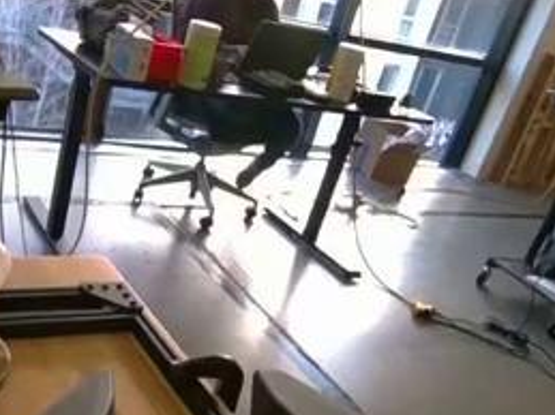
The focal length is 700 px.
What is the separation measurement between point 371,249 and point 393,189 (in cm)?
125.1

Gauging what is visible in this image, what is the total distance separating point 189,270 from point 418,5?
2890mm

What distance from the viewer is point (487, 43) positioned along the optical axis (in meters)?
5.490

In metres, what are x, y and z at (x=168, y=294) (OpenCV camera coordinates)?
(-0.427, 0.337, 2.676)

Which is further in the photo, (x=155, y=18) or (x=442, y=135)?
(x=442, y=135)

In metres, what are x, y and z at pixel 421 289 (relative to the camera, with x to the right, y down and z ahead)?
(0.654, 0.398, 3.470)

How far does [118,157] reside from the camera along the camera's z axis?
3960 mm

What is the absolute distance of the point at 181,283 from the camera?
2803mm

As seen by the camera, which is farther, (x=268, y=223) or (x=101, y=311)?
(x=268, y=223)

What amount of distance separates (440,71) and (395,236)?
1756 mm

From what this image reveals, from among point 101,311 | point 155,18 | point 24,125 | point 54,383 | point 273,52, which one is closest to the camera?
point 54,383

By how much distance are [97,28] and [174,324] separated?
1.138 metres

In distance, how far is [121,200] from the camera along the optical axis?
3419 mm

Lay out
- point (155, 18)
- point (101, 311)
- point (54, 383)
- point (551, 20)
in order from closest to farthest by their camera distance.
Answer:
point (54, 383), point (101, 311), point (155, 18), point (551, 20)

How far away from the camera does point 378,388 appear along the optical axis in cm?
252.0

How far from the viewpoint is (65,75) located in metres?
3.652

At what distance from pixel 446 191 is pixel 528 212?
0.574 metres

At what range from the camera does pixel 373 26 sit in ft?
16.002

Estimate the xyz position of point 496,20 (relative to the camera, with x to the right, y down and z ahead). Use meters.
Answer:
(1.470, -1.289, 5.421)

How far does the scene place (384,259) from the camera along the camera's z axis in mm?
3690

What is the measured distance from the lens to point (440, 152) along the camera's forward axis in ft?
18.723

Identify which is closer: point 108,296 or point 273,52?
point 108,296

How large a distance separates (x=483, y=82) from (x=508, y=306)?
8.111ft
